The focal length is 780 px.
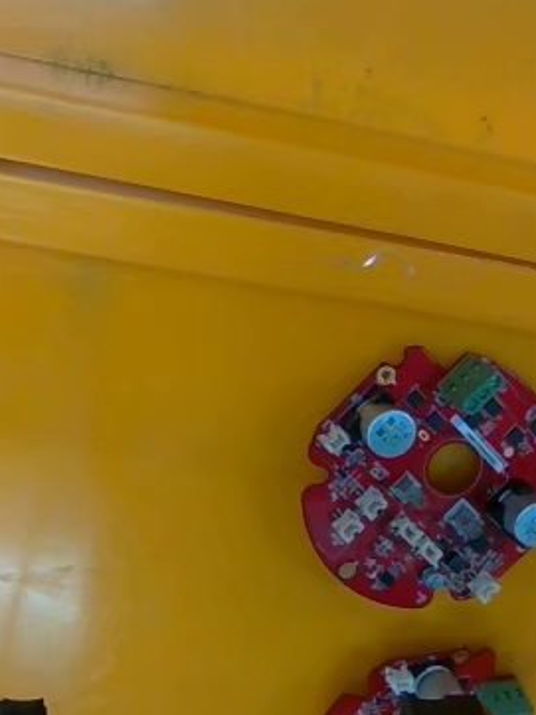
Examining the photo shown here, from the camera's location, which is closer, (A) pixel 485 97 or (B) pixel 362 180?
(B) pixel 362 180

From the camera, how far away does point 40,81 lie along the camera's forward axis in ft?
0.701

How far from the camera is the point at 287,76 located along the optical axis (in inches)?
8.89

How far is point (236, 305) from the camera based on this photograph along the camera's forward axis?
248 millimetres

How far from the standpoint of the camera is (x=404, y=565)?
0.890 feet

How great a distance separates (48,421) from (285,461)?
8.1 centimetres

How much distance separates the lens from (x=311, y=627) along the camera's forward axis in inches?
11.58

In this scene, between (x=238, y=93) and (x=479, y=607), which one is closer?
(x=238, y=93)

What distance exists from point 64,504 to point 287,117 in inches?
5.87

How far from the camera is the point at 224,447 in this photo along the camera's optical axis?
265 millimetres

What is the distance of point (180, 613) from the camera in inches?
11.30

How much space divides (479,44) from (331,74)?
44 mm

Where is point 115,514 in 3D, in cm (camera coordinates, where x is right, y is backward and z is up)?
(-5.3, -27.1, -5.5)

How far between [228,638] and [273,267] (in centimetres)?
17.1

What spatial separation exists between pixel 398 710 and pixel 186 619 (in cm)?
8.5

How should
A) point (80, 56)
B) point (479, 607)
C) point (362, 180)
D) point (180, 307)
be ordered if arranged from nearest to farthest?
1. point (362, 180)
2. point (80, 56)
3. point (180, 307)
4. point (479, 607)

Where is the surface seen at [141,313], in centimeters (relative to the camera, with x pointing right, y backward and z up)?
(-4.0, -24.6, 1.4)

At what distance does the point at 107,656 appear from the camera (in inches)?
11.49

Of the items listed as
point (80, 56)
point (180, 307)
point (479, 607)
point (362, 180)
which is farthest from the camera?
point (479, 607)

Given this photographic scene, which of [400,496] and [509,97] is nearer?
[509,97]

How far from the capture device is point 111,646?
290mm

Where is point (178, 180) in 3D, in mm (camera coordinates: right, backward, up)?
(-20, -170, 39)

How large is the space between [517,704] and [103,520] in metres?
0.174
